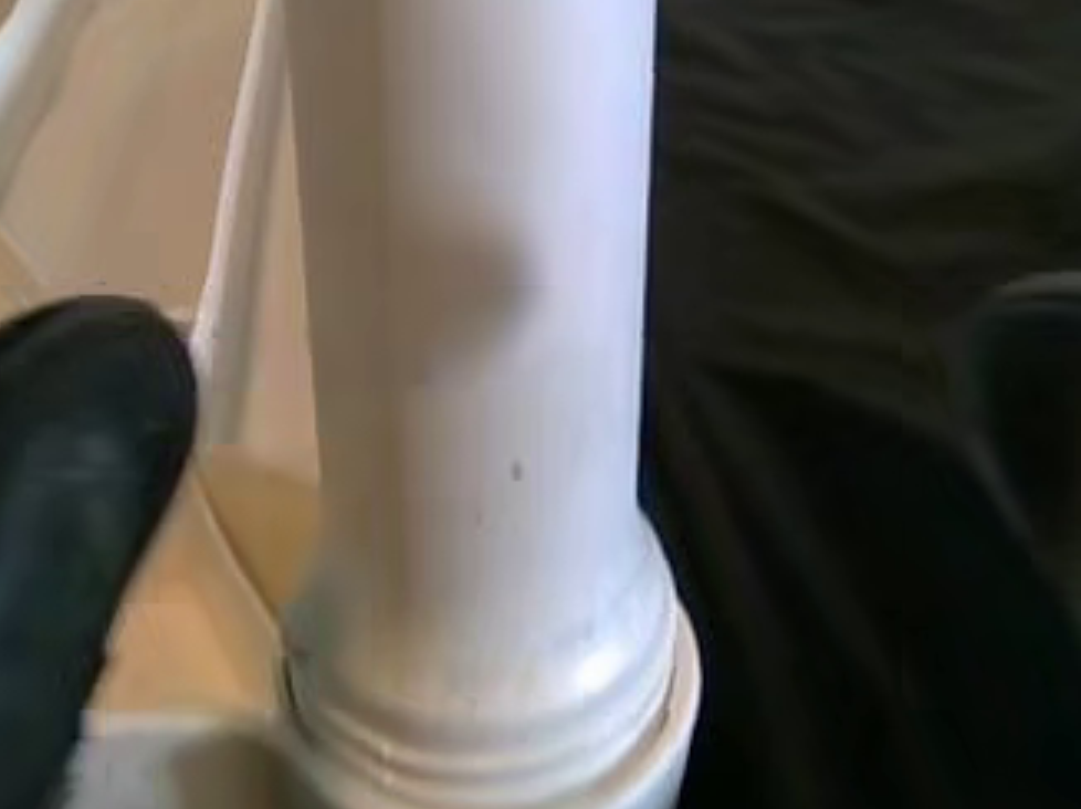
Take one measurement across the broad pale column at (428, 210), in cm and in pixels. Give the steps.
Physical size ~ 3.5 cm
Edge pixels: (307, 213), (645, 207)
Apparent size = sqrt((645 - 307)**2 + (213 - 207)**2) = 338 px
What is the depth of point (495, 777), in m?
0.161
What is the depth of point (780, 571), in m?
0.252
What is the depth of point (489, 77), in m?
0.126
